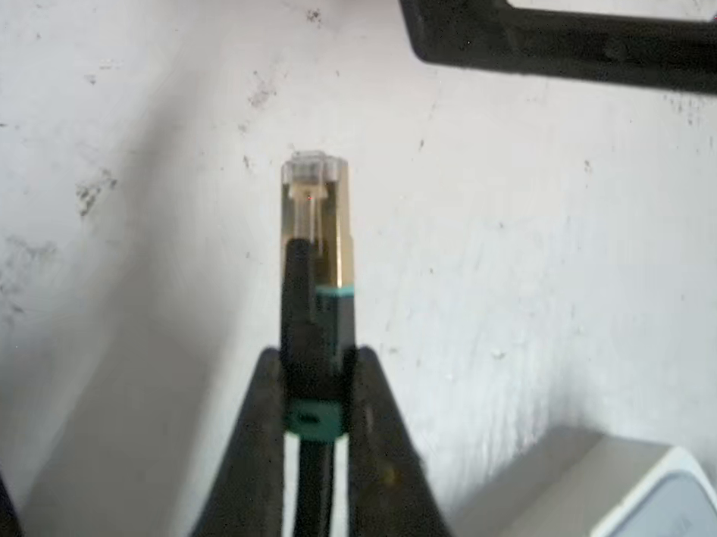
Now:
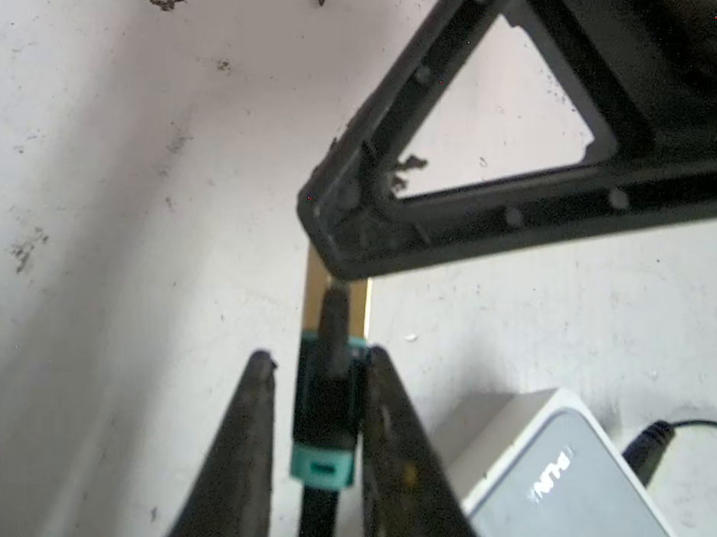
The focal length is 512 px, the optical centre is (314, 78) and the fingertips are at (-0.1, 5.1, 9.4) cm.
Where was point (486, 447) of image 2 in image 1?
[577, 494]
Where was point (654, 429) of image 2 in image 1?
out of view
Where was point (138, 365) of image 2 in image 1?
[206, 338]
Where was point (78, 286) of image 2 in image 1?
[145, 241]
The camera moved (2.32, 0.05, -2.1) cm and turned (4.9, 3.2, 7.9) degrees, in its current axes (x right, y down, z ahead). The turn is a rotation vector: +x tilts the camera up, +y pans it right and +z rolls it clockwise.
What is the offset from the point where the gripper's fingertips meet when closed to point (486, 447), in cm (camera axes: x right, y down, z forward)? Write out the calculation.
In image 1: (577, 494)
Lens distortion: small
Corrected for the turn = (577, 494) rotated by (-4.9, -3.2, -7.9) degrees = (619, 516)
Disparity in x = 619 − 486 = 133 px
Pixels from centre = 619 − 314 = 305 px
Depth = (focal length × move right − pixels from centre × move ahead) / disparity = (512 × 2.32 − 305 × (-2.1)) / 133 = (1187.84 − (-640.5)) / 133 = 1828.34 / 133 = 13.7 cm
Right of the camera ≈ 4.7 cm
Down from the camera ≈ 9.2 cm
From the fingertips = (right, down, depth) − fingertips = (4.7, 9.2, 13.7) − (-0.1, 5.1, 9.4) = (4.8, 4.1, 4.3) cm
Is that point where the fingertips would close? no
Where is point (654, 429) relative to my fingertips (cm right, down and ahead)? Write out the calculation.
In image 1: out of view, so can't triangulate
Depth ≈ 15.1 cm
Right of the camera ≈ 10.1 cm
Down from the camera ≈ 9.7 cm
From the fingertips = (right, down, depth) − fingertips = (10.1, 9.7, 15.1) − (-0.1, 5.1, 9.4) = (10.2, 4.6, 5.7) cm
Is that point where the fingertips would close? no
